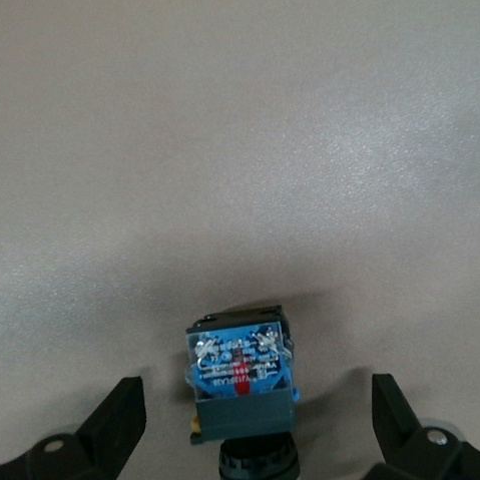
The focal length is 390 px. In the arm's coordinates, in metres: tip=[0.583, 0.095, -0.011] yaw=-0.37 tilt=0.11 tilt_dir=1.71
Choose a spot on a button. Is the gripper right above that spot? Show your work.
Button: pixel (238, 375)
Where the gripper would land: (258, 382)
Error right in the image ≈ -0.002 m
Error up in the image ≈ 0.019 m
Image right, in the arm's axes = (cos(yaw), sin(yaw)) = (cos(-0.37), sin(-0.37)) = (0.932, -0.362)
Image up, in the arm's axes = (-sin(yaw), cos(yaw)) = (0.362, 0.932)
Move = error right * image right + error up * image up = -0.002 * (0.932, -0.362) + 0.019 * (0.362, 0.932) = (0.005, 0.018) m
New position = tip + move = (0.583, 0.095) + (0.005, 0.018) = (0.588, 0.113) m
Distance to move = sqrt(0.005^2 + 0.018^2) = 0.019 m
Lined up (within 0.02 m)? 0.019 < 0.02, so yes
